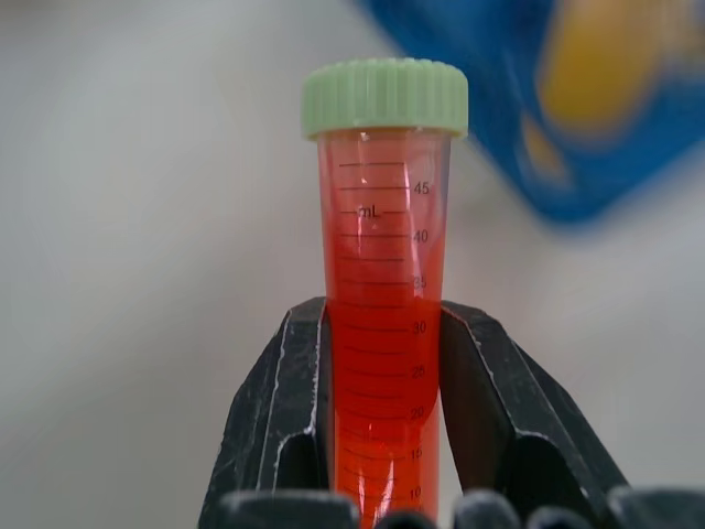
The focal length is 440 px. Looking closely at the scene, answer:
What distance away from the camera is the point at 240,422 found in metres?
0.060

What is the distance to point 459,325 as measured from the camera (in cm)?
8.3

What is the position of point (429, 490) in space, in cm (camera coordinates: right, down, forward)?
(1.9, 5.3, 10.0)

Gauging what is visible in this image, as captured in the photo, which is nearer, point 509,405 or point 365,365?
point 509,405

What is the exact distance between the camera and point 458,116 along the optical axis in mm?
82

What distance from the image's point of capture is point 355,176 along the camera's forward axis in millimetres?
81

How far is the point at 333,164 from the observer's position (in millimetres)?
84

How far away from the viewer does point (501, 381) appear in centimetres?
6.4

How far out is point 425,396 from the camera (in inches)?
3.57

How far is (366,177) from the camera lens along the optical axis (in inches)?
3.17

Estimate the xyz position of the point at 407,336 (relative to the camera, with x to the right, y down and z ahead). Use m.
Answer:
(0.012, 0.014, 0.085)

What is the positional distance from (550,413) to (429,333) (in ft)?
0.102

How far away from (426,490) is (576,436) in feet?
0.168

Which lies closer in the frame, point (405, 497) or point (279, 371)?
point (279, 371)

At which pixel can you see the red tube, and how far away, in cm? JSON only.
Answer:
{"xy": [383, 330], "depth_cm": 8.5}

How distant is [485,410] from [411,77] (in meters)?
0.056

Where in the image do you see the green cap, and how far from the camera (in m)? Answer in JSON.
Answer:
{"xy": [386, 96], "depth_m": 0.075}

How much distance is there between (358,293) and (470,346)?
23 mm
